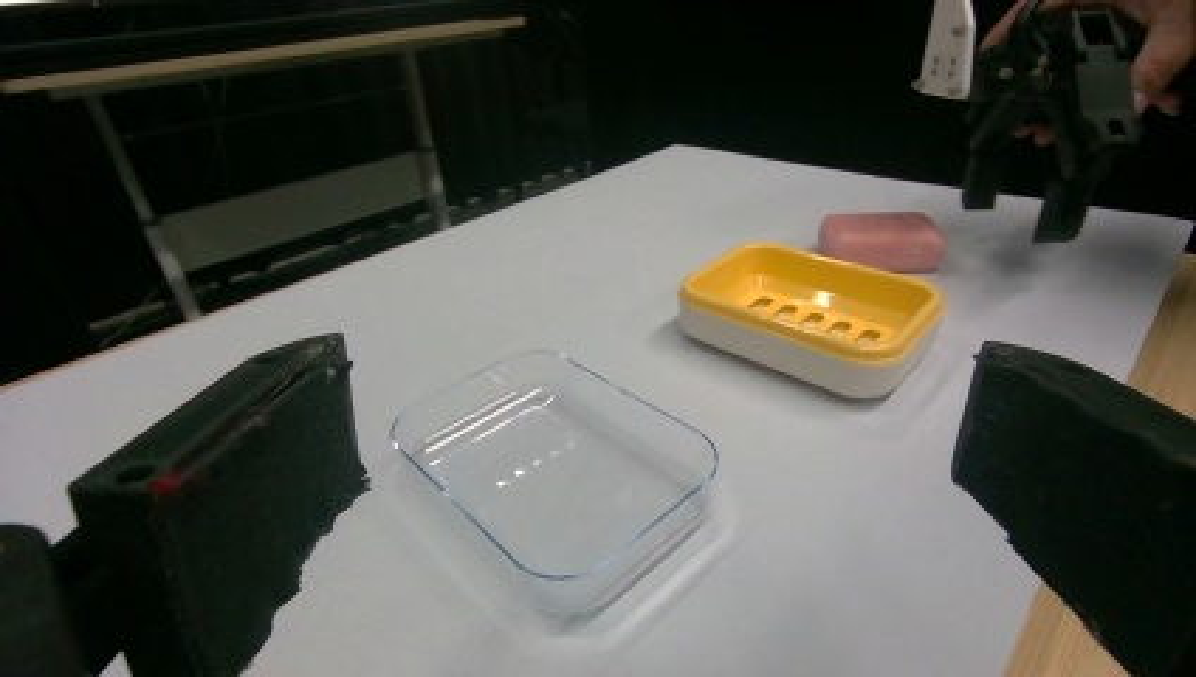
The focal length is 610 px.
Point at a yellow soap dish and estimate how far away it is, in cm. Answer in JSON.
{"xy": [827, 317], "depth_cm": 37.2}
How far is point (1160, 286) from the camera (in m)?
0.398
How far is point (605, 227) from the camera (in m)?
0.556
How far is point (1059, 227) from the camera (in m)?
0.367
